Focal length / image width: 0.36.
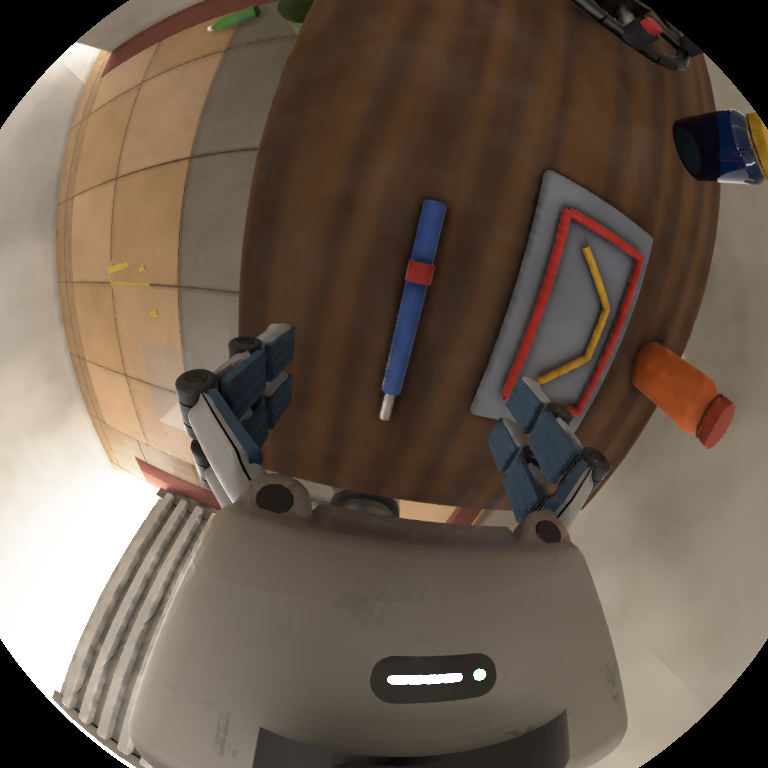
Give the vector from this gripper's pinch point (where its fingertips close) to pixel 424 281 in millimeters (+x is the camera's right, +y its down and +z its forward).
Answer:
(17, -71, 26)

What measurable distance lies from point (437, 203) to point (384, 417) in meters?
0.176

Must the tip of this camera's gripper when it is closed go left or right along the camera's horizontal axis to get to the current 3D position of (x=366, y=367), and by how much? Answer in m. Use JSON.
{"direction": "left", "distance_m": 0.024}

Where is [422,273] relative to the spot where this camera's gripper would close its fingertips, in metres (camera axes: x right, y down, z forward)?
(0.016, -0.076, 0.023)

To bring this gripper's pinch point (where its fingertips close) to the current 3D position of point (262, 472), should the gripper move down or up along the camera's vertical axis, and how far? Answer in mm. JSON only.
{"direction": "down", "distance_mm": 18}

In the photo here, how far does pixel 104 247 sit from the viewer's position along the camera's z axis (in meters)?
0.842

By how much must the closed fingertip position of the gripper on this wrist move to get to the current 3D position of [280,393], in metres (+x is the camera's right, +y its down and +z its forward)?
(-0.062, 0.002, -0.016)

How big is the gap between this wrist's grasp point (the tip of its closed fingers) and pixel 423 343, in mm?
83

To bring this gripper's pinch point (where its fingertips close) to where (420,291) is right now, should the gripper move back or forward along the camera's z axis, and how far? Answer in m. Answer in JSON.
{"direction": "forward", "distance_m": 0.038}

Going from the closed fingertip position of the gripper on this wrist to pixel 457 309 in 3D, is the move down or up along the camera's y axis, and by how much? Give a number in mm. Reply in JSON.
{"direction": "up", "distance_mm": 61}

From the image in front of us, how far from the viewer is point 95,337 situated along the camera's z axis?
111.2 centimetres

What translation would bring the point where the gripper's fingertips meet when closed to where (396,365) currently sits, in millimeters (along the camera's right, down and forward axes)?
(0, -17, 66)

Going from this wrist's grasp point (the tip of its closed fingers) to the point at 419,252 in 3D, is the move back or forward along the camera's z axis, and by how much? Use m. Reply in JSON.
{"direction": "forward", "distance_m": 0.025}

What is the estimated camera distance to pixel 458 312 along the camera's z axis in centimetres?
20.6

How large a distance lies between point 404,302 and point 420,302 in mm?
11

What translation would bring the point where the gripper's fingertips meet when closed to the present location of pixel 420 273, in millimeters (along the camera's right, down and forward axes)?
(14, -76, 23)

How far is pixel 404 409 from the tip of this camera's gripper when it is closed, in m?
0.106

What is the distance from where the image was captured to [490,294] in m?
0.197

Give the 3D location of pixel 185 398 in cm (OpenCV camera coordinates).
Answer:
(-6.1, 0.4, 7.1)
